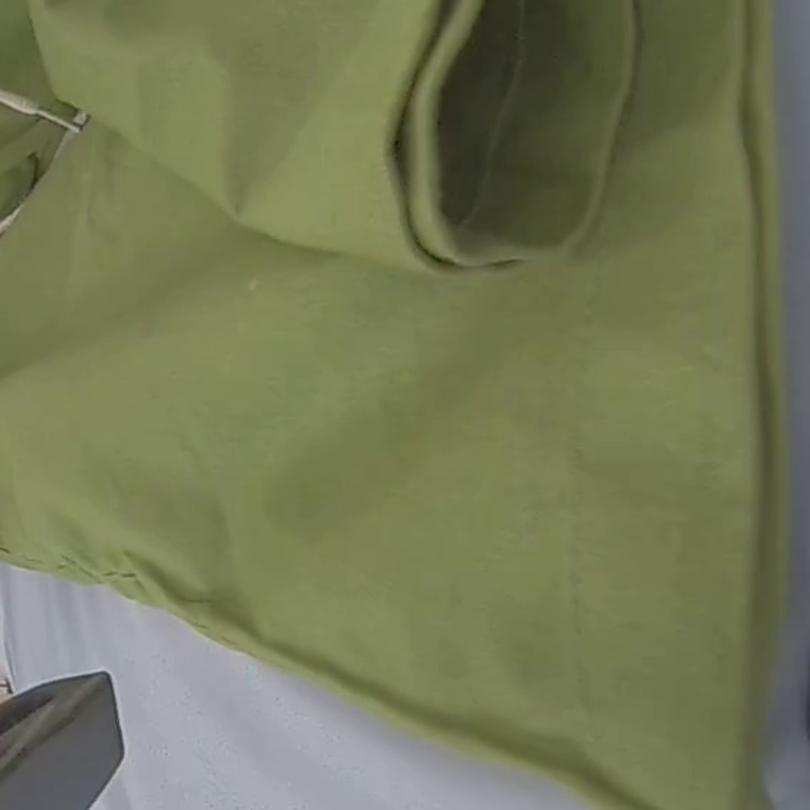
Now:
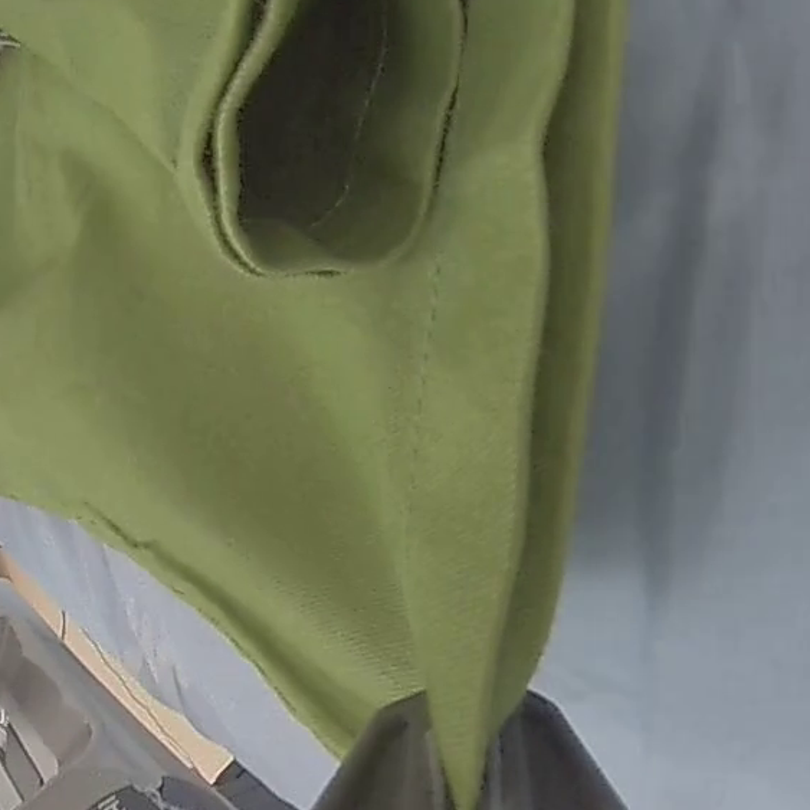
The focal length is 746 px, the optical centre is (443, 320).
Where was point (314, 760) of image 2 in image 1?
out of view
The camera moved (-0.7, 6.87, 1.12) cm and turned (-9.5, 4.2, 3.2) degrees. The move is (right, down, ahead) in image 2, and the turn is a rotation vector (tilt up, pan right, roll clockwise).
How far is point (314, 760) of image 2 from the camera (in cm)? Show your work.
Match in image 1: out of view, so can't triangulate
Depth by eye ≈ 18.0 cm
